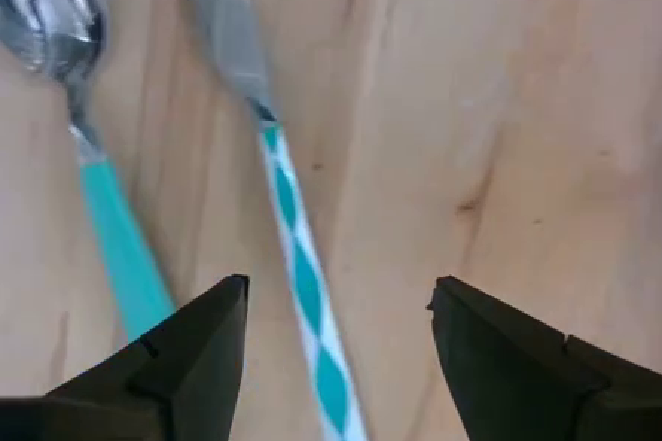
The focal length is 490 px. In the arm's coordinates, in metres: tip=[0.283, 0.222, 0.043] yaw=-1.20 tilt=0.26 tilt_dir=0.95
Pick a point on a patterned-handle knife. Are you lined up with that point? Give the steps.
Patterned-handle knife: at (305, 276)
Going straight down, the gripper lands at: (360, 254)
Error right in the image ~ -0.017 m
Error up in the image ~ -0.006 m
Image right, in the arm's axes = (cos(yaw), sin(yaw)) = (cos(-1.20), sin(-1.20)) = (0.362, -0.932)
Image up, in the arm's axes = (-sin(yaw), cos(yaw)) = (0.932, 0.362)
Move = error right * image right + error up * image up = -0.017 * (0.362, -0.932) + (-0.006) * (0.932, 0.362) = (-0.012, 0.014) m
New position = tip + move = (0.283, 0.222) + (-0.012, 0.014) = (0.271, 0.236) m
Distance to move = sqrt((-0.012)**2 + 0.014**2) = 0.018 m
Lined up (within 0.02 m)? 0.018 < 0.02, so yes
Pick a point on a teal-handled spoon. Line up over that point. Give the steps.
Teal-handled spoon: at (97, 163)
Going straight down, the gripper lands at: (360, 254)
Error right in the image ~ -0.087 m
Error up in the image ~ 0.031 m
Image right, in the arm's axes = (cos(yaw), sin(yaw)) = (cos(-1.20), sin(-1.20)) = (0.362, -0.932)
Image up, in the arm's axes = (-sin(yaw), cos(yaw)) = (0.932, 0.362)
Move = error right * image right + error up * image up = -0.087 * (0.362, -0.932) + 0.031 * (0.932, 0.362) = (-0.003, 0.092) m
New position = tip + move = (0.283, 0.222) + (-0.003, 0.092) = (0.280, 0.314) m
Distance to move = sqrt((-0.003)**2 + 0.092**2) = 0.092 m
Already lined up (within 0.02 m)? 0.092 >= 0.02, so no
